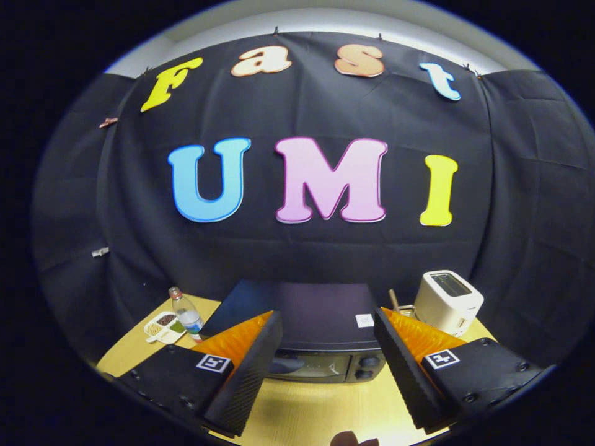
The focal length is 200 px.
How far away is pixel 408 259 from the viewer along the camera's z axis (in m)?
0.651

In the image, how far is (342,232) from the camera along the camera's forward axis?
25.46 inches

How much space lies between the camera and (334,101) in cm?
55.8

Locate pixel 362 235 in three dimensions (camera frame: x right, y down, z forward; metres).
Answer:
(0.212, 0.045, 0.644)

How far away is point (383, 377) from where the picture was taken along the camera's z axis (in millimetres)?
283

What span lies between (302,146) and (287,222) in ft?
0.928

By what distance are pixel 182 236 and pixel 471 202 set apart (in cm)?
114.2

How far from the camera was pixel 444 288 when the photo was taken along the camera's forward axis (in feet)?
1.272

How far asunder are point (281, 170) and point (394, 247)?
0.484 metres

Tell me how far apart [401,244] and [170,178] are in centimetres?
89.3

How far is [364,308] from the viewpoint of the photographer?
1.091 ft

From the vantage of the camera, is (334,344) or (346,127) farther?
(346,127)

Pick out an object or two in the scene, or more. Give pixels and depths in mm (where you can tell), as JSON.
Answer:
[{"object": "wooden table", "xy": [323, 415]}, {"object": "oven", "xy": [323, 334], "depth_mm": 273}, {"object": "white toaster", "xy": [448, 301], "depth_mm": 331}, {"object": "small food tray", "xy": [164, 327]}, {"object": "bottle", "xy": [186, 313], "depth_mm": 392}]

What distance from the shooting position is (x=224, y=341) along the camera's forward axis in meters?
0.095

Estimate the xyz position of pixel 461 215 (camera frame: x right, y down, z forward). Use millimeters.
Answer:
(630, -41, 602)

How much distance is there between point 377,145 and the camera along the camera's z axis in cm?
58.0

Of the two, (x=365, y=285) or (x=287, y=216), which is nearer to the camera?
(x=365, y=285)

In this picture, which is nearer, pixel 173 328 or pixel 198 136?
pixel 173 328
